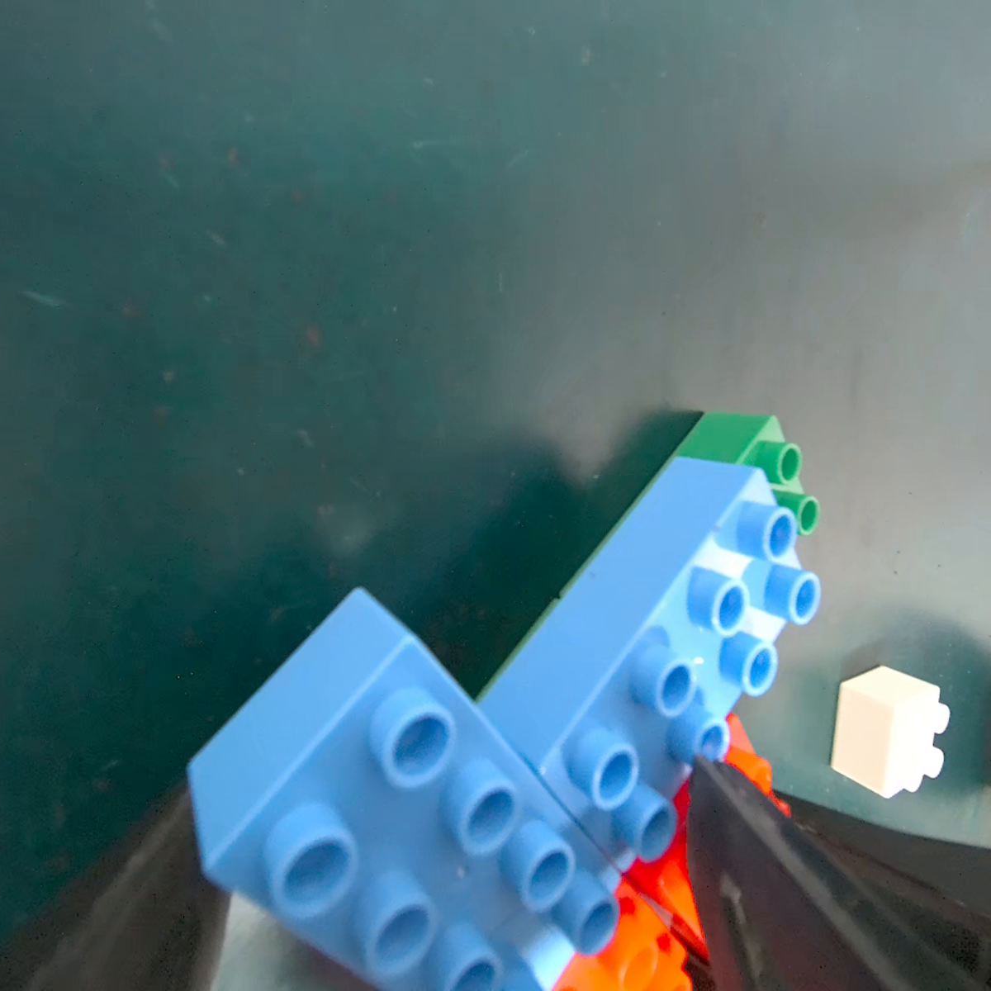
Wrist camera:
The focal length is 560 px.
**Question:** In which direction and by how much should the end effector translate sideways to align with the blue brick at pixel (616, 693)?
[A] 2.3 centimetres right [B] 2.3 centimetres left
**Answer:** A

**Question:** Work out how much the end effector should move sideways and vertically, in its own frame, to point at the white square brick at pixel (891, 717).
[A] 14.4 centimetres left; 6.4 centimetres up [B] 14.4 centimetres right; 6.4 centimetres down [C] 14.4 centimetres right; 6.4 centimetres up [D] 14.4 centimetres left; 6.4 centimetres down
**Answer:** B

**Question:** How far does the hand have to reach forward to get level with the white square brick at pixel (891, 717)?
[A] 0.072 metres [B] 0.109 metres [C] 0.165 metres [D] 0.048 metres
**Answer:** A

